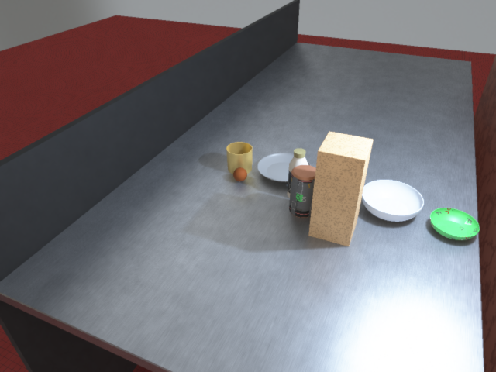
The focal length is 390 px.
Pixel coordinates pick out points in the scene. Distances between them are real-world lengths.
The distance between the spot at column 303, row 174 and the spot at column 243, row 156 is 9 inches.
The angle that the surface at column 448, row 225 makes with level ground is 0 deg.
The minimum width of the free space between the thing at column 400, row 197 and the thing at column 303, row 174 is 5 inches.
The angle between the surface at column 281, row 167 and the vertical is 90 deg.
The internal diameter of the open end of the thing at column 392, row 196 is 6 inches.
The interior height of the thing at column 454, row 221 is 1 inch.
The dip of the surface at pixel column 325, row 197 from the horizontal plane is 90 deg.
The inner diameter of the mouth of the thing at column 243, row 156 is 3 inches.
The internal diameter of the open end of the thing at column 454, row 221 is 4 inches.
